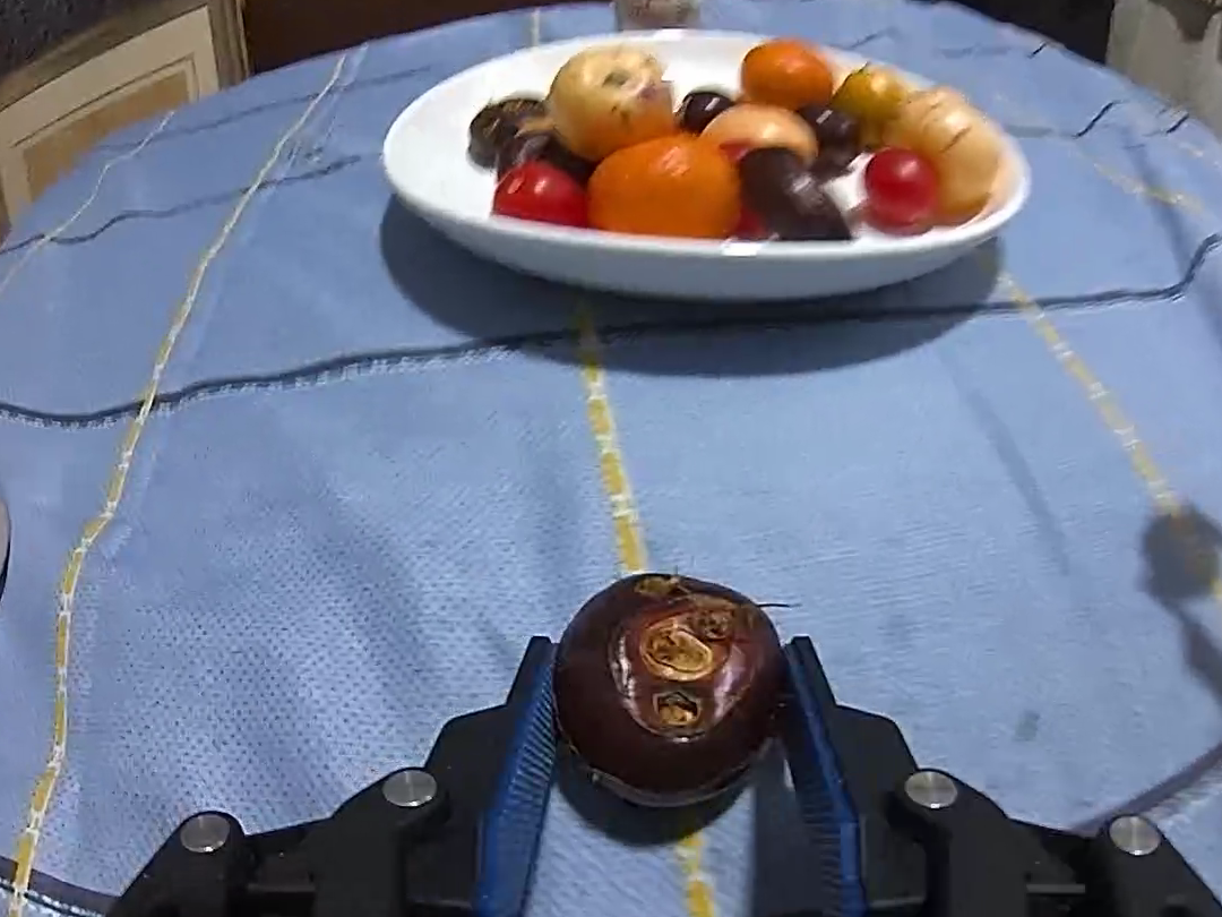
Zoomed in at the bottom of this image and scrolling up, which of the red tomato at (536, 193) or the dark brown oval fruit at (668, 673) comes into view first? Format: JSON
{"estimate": "the dark brown oval fruit"}
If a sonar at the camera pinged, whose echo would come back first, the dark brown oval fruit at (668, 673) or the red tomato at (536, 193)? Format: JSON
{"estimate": "the dark brown oval fruit"}
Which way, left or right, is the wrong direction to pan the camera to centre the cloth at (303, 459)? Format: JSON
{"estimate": "right"}
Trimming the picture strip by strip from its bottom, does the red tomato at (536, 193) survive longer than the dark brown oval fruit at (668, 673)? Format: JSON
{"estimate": "yes"}
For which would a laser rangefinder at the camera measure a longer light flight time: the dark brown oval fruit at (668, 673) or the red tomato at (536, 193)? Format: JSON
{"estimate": "the red tomato"}
